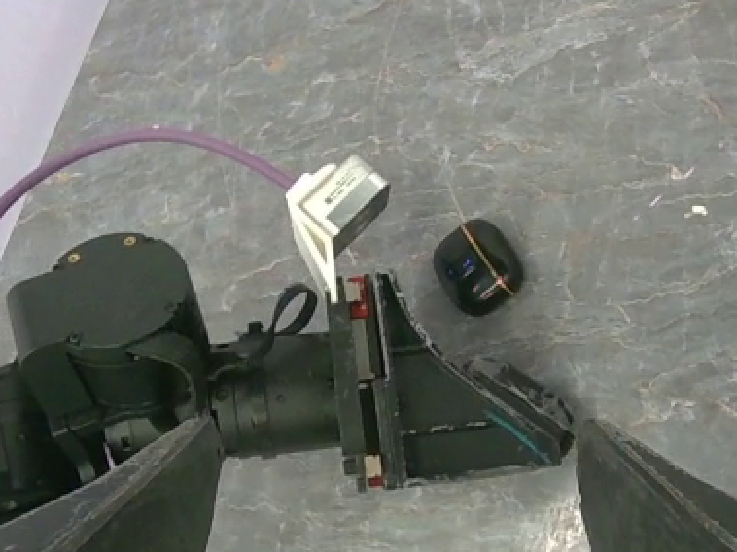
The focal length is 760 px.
Guess how far the spot at pixel column 61, row 203 is from the lens. (Unit: mm) -> 699
Give me the difference in range between the spot at pixel column 232, row 72 and the spot at pixel column 20, row 397, the first being farther. (Unit: mm) -> 306
How far off is the spot at pixel column 247, row 517 from whoever took this picture? (Unit: mm) -> 469
